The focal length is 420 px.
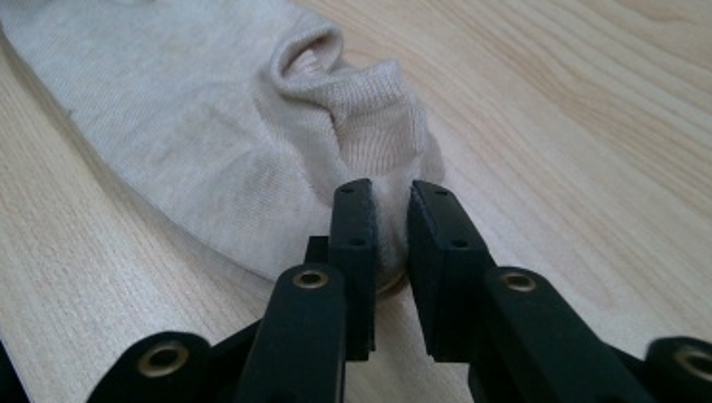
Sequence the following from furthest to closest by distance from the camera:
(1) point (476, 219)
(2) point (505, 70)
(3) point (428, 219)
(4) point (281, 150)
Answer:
(2) point (505, 70) → (1) point (476, 219) → (4) point (281, 150) → (3) point (428, 219)

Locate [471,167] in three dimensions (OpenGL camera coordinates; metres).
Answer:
(0.038, 0.011, -0.139)

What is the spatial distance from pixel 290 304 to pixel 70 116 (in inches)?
4.28

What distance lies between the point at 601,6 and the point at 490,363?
6.96 inches

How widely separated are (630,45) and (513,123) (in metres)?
0.069

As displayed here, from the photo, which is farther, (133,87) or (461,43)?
(461,43)

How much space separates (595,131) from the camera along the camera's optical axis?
14.7 cm

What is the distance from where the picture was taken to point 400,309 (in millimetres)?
100

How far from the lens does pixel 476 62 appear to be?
0.161m

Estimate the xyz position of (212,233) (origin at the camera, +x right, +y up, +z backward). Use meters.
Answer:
(-0.034, -0.008, -0.099)

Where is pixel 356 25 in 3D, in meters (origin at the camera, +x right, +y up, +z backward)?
(0.000, 0.071, -0.168)

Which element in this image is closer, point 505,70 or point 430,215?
point 430,215

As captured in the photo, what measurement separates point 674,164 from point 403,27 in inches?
4.33

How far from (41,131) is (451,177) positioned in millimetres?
139

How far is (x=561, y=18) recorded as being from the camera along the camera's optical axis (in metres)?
0.174

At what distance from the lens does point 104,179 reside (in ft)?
0.427

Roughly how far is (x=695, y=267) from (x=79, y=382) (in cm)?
17.6

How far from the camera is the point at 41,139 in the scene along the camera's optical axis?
0.138 metres

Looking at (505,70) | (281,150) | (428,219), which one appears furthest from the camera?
(505,70)

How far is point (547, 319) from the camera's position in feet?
0.199

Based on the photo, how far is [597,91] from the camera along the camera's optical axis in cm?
15.6

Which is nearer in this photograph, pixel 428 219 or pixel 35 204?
pixel 428 219

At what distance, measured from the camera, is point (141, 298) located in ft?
0.379
